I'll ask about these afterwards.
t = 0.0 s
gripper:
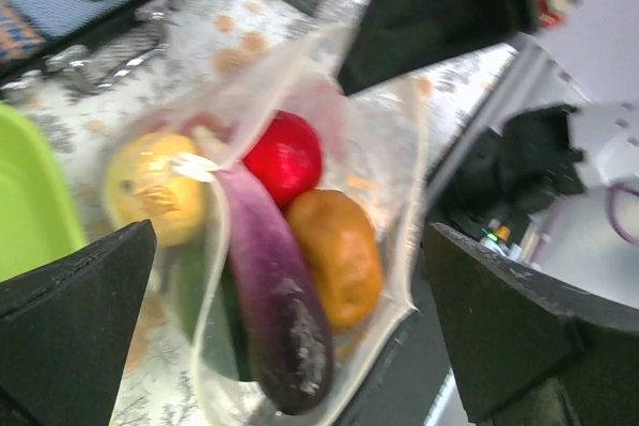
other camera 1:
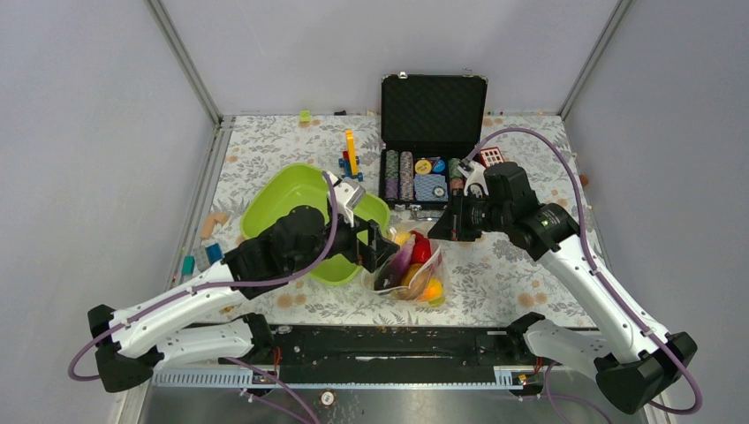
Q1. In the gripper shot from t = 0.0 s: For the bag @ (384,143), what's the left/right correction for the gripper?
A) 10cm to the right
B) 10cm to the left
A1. A) 10cm to the right

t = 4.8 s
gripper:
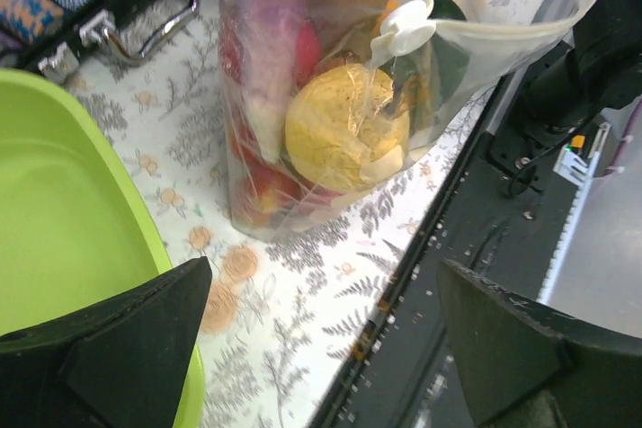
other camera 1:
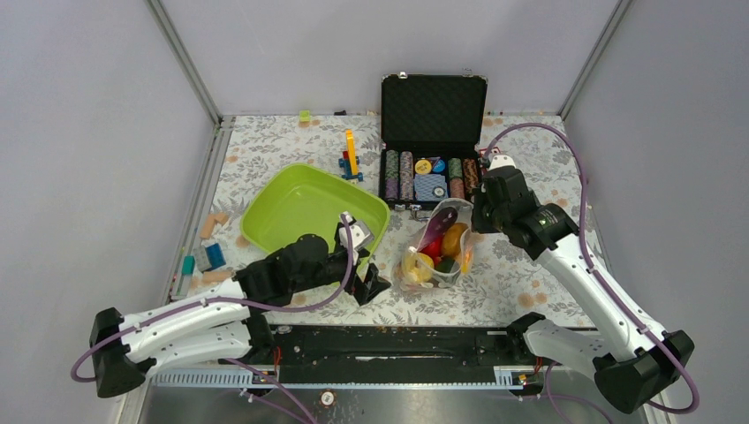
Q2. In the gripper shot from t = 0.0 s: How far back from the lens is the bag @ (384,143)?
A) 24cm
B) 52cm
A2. B) 52cm

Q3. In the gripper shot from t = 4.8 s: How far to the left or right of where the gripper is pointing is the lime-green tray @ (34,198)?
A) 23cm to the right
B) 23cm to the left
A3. B) 23cm to the left

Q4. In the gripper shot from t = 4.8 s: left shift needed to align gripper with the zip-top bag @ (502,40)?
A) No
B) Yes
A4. A) No

